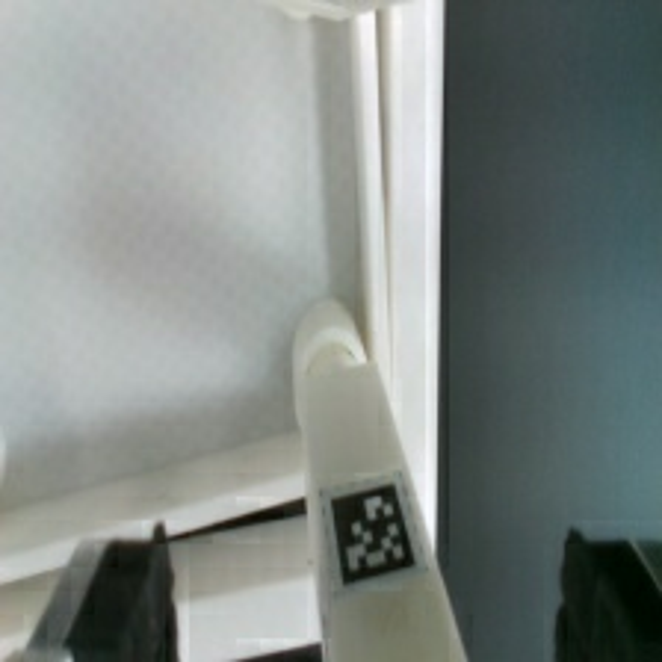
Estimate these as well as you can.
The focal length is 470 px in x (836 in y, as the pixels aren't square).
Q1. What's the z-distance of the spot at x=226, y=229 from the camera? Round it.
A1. 21 centimetres

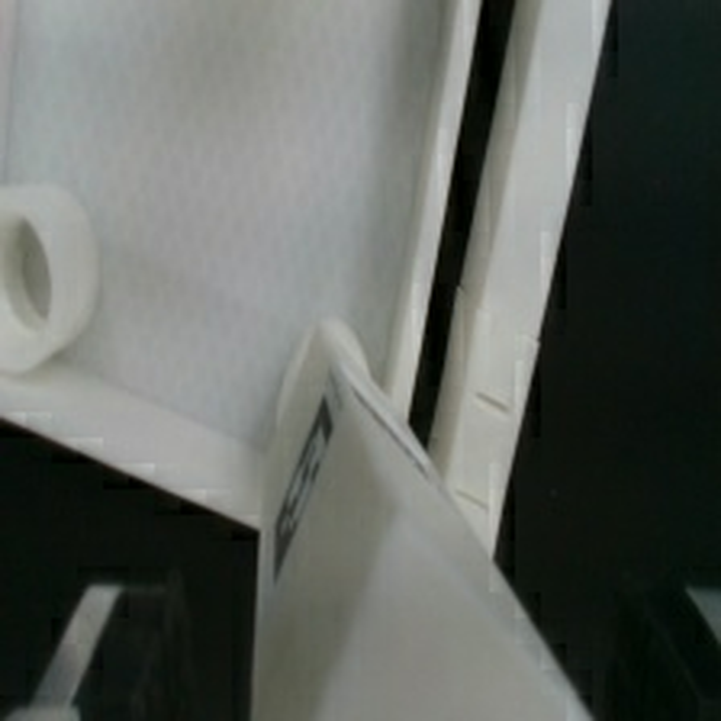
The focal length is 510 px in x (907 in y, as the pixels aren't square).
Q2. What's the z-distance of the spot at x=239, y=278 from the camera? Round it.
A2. 19 centimetres

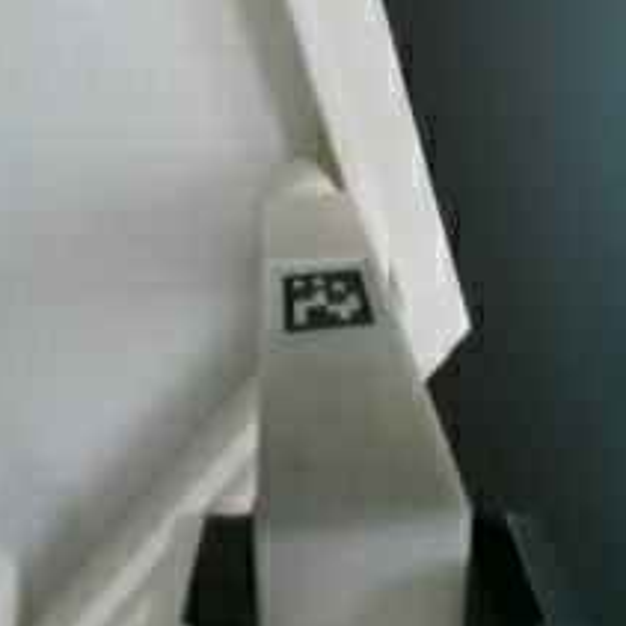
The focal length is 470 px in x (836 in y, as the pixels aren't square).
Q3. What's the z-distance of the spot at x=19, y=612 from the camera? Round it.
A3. 21 centimetres

